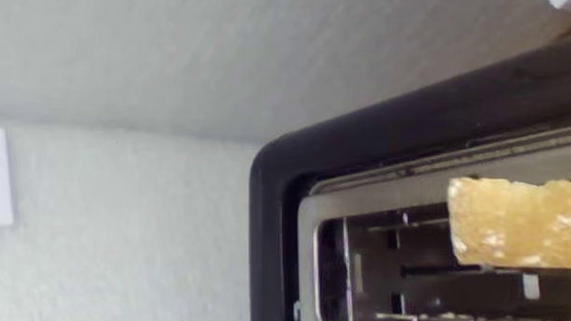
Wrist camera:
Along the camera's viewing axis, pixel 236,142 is 0.598 m out.
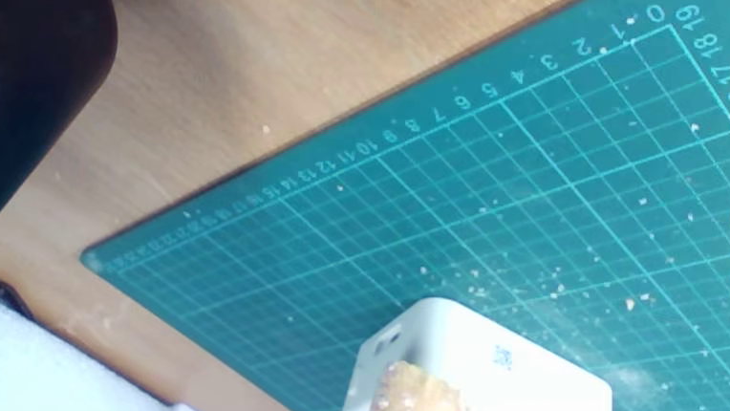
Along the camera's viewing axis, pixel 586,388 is 0.456 m out.
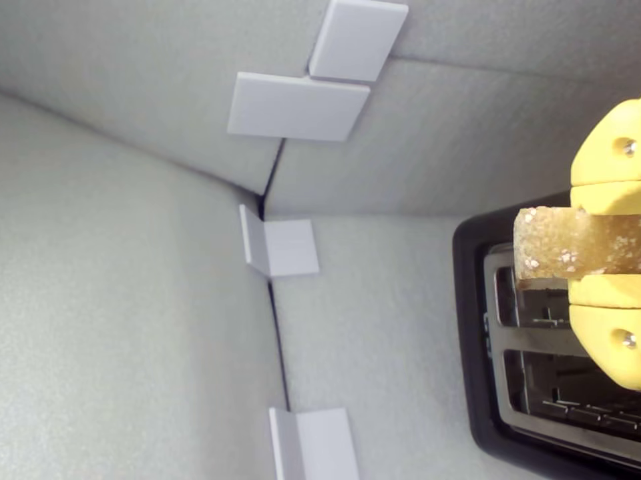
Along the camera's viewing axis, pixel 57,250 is 0.361 m out.
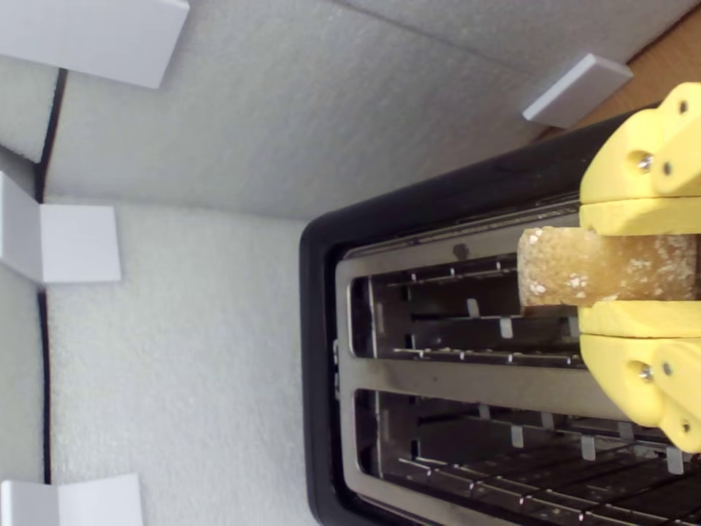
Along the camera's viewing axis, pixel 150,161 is 0.474 m out.
